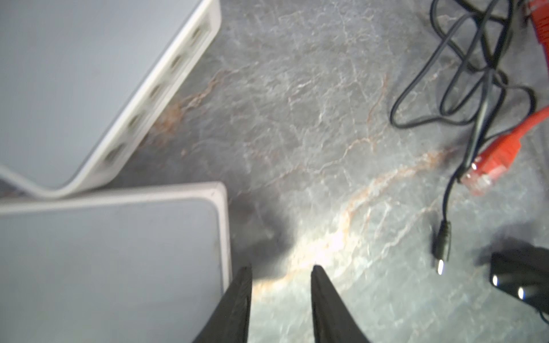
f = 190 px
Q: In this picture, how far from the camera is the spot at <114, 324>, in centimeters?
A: 7.7 cm.
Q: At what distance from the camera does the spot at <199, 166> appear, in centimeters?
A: 9.9 cm.
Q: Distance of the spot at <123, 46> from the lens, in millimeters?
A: 71 mm.
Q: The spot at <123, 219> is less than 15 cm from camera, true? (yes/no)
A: Yes.
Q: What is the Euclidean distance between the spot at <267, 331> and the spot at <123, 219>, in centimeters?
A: 9.8 cm.
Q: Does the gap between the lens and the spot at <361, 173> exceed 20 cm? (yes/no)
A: No.
